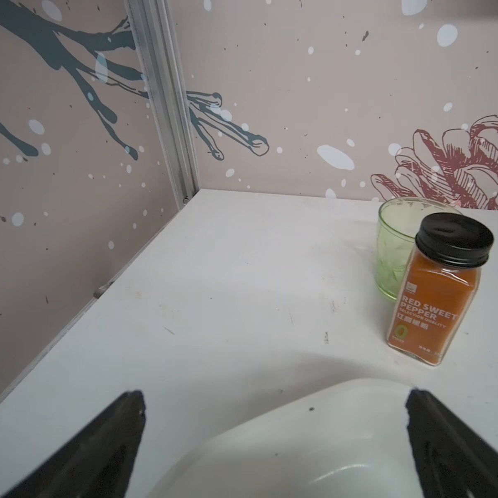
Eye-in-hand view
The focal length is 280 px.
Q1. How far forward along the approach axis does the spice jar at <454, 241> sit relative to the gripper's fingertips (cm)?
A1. 9.2 centimeters.

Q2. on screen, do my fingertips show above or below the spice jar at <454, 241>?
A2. Below.

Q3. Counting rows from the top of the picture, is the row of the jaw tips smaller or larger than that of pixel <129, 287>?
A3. Larger.

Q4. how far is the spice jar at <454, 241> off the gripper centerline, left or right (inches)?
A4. 4.3 inches to the right.

